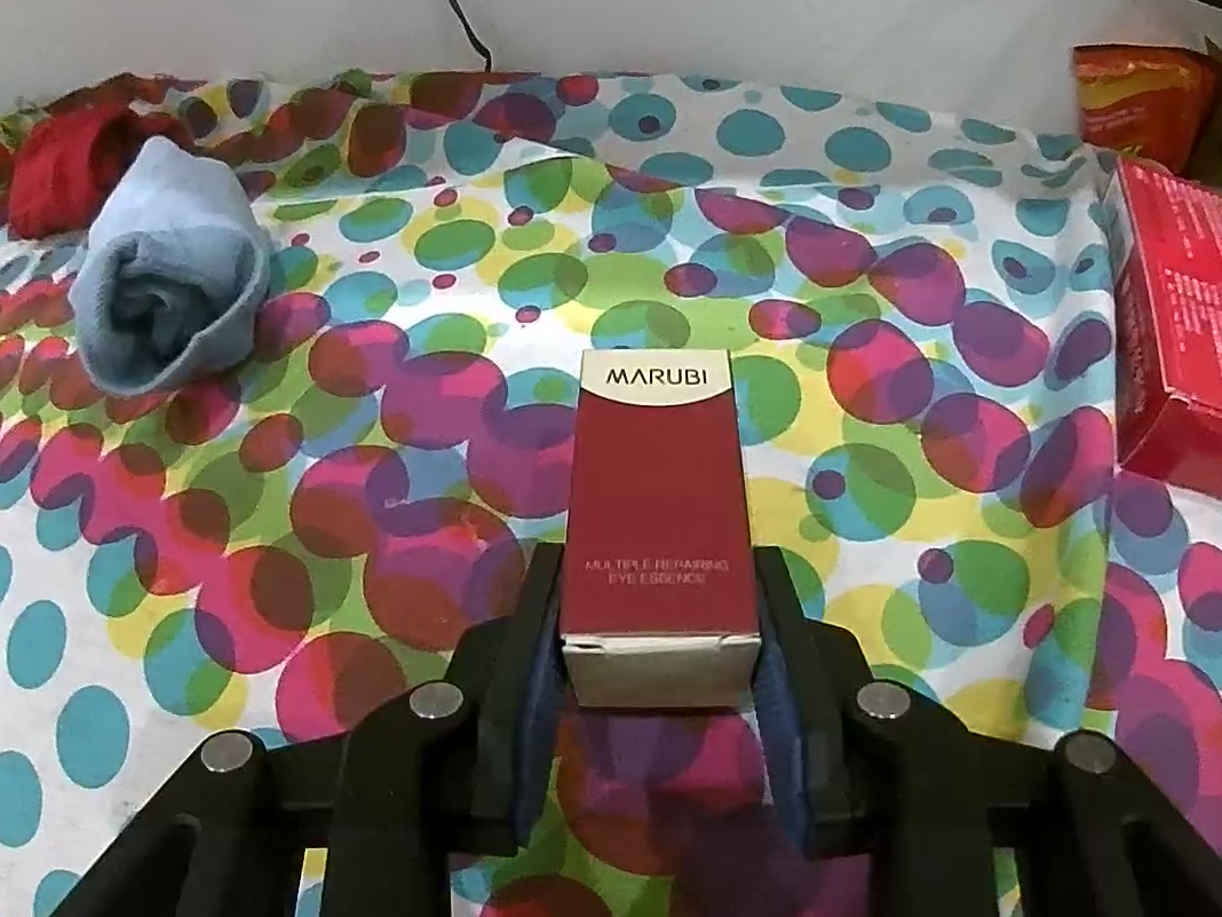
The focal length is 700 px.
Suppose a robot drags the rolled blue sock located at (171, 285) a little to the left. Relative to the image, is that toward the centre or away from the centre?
Away from the centre.

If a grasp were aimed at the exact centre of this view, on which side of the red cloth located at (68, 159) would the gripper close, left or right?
Right.

